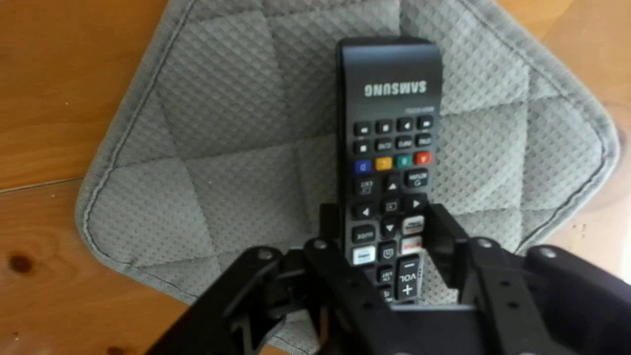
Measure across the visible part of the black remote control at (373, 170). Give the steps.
Real size ≈ 4.2 cm
Endpoints: (338, 170), (433, 170)
Apparent size = 433 - 338 = 95 px
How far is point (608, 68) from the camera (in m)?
0.165
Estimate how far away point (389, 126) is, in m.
0.146
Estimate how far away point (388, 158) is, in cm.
15.0
